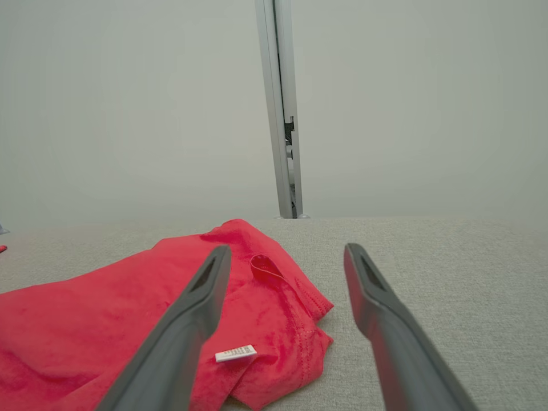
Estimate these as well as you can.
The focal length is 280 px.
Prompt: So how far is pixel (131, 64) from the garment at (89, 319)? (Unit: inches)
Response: 25.1 inches

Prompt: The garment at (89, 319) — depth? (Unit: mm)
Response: 262 millimetres

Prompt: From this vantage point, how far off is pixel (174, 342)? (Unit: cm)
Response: 6.6 centimetres

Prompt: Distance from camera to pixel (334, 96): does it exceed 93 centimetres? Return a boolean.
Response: false

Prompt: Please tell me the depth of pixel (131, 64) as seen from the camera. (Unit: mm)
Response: 694 millimetres

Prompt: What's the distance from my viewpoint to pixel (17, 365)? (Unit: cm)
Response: 22.1 centimetres

